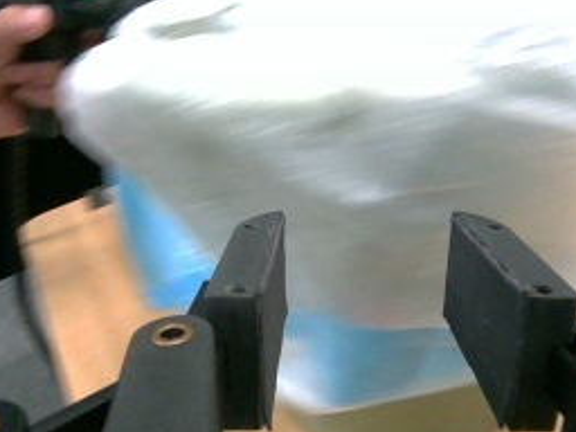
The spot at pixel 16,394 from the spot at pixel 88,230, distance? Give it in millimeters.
933

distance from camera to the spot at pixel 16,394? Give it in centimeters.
119.2

